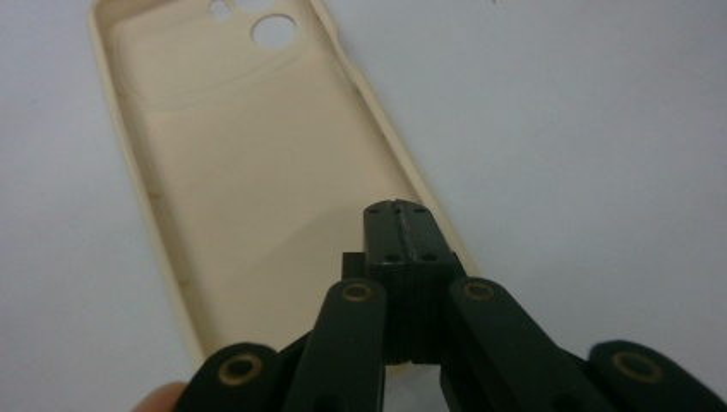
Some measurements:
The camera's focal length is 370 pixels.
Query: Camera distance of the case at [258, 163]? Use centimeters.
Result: About 12.7cm
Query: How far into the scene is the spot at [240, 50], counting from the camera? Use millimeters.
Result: About 143mm
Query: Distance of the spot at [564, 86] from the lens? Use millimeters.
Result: About 135mm
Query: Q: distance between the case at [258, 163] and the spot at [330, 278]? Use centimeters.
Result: About 4.7cm
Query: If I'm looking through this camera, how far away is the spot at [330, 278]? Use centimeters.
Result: About 11.4cm
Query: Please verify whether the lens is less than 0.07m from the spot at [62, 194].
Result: No
